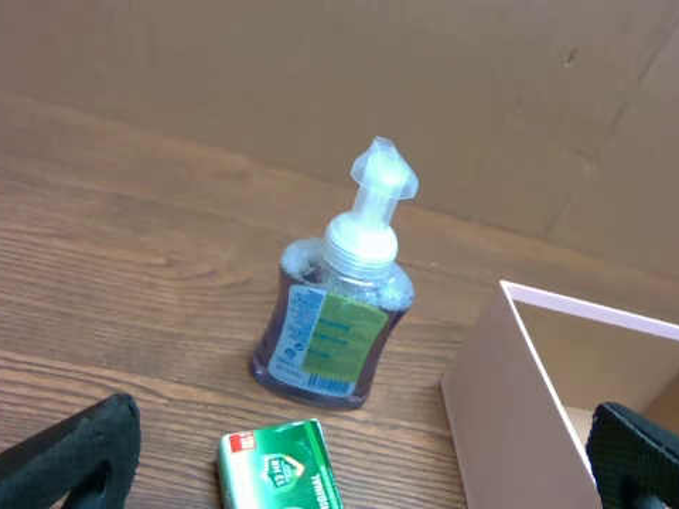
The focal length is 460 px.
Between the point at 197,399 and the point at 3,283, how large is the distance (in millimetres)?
159

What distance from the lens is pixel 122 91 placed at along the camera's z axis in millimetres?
559

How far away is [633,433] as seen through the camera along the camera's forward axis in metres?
0.077

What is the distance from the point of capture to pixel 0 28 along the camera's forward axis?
20.65 inches

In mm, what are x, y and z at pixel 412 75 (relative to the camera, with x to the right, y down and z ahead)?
(88, -214, 545)

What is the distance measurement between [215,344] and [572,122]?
1.685 ft

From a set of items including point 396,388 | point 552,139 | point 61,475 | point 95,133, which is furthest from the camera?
point 552,139

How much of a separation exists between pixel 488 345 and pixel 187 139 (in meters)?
0.462

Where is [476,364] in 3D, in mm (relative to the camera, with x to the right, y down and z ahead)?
(92, 74, 304)

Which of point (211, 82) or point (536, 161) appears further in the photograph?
point (536, 161)

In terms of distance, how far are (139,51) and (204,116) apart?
0.096 m

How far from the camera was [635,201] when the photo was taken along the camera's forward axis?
0.635 m

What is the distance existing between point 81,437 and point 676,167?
2.461 ft

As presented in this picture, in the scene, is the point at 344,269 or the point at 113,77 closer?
the point at 344,269

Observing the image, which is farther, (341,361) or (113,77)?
(113,77)

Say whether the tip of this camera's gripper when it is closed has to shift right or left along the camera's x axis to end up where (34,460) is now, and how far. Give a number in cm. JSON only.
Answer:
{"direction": "left", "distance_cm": 5.0}

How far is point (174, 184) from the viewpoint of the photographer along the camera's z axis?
19.51 inches

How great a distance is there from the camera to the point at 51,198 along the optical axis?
1.360ft

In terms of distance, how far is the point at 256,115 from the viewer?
573 millimetres

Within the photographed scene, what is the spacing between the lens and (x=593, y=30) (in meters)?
0.514

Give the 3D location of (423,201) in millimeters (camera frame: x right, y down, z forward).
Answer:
(118, -74, 636)

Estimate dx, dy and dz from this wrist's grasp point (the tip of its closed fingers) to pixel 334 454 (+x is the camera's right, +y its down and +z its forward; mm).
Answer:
(-8, 89, 187)

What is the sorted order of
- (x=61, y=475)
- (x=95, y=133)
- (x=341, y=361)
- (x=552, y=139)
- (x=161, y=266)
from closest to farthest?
(x=61, y=475)
(x=341, y=361)
(x=161, y=266)
(x=95, y=133)
(x=552, y=139)

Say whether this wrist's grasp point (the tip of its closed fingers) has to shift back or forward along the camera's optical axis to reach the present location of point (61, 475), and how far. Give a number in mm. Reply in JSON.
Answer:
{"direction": "back", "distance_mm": 21}

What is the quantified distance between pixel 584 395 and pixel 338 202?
34.1cm

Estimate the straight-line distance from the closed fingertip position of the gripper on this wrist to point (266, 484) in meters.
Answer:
0.157

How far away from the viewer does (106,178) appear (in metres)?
0.465
